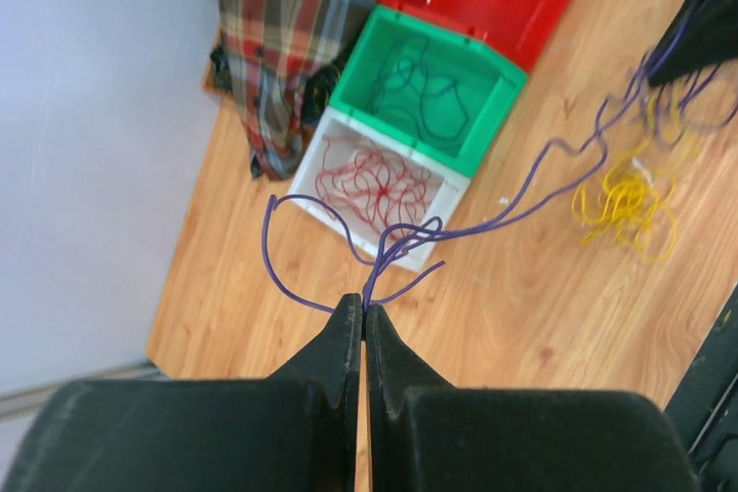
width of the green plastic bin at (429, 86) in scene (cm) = 11.9
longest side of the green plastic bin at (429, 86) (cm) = 18.6
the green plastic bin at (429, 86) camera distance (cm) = 53.5
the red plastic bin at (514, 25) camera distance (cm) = 44.8
